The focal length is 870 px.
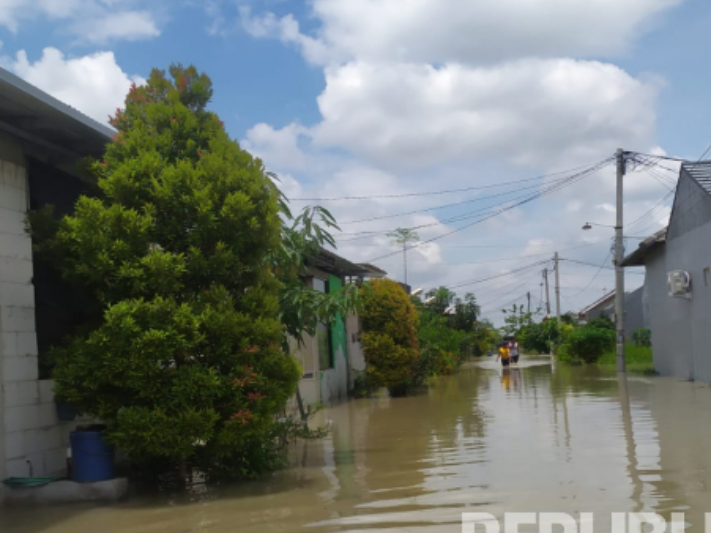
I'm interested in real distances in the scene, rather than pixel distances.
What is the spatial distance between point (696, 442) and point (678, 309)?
1307 cm

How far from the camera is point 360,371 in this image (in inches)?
945

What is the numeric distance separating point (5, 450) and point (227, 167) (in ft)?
11.2

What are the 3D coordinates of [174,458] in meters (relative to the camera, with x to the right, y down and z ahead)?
(-1.82, 1.93, 8.71)

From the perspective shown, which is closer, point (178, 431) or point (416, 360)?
point (178, 431)

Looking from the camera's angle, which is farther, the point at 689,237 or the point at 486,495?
the point at 689,237

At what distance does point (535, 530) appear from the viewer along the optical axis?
20.5 ft

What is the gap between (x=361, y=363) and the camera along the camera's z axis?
81.7 feet

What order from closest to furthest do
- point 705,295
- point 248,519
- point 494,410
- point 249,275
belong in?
point 248,519
point 249,275
point 494,410
point 705,295

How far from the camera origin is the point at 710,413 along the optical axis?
44.3 feet

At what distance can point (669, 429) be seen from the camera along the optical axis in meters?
11.8

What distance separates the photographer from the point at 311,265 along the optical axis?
19.6 metres

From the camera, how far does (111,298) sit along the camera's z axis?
26.9ft

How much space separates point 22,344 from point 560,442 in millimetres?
6631

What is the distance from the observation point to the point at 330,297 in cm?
1074

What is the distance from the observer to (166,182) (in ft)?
27.2

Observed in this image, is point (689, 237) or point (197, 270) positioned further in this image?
point (689, 237)

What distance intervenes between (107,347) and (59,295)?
2.33 meters

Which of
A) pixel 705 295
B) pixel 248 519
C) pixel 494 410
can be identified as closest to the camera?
pixel 248 519

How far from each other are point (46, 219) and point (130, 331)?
1713mm

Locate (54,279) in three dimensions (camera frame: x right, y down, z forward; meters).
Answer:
(-3.42, 0.16, 10.02)

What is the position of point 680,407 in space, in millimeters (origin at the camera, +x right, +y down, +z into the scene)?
(5599, 2434, 14827)

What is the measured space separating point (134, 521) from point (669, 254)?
751 inches
